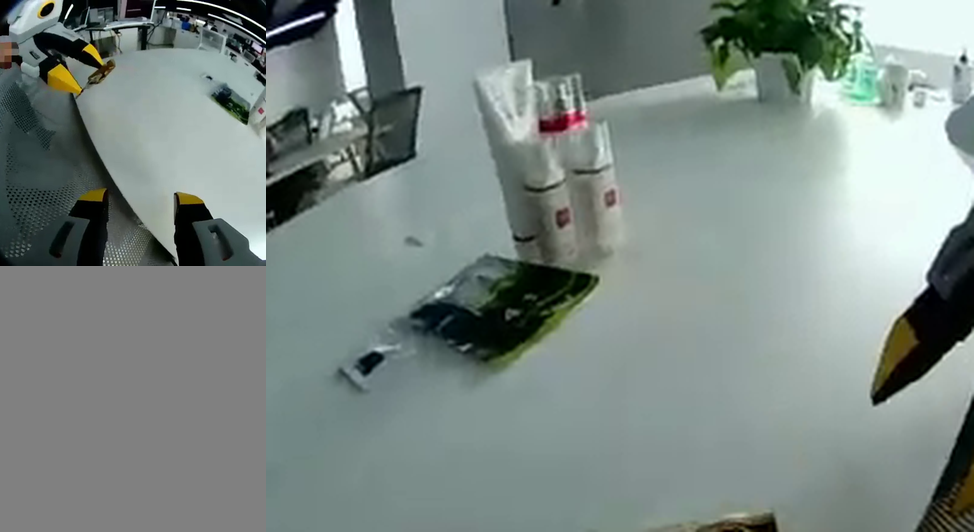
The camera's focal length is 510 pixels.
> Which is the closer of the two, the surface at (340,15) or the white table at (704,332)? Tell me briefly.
the white table at (704,332)
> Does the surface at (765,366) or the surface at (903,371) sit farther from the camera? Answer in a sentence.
The surface at (765,366) sits farther back.
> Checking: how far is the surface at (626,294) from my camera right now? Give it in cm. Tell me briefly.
39.4 centimeters from the camera.
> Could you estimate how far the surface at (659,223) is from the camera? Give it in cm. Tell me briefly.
About 51.2 centimeters from the camera.
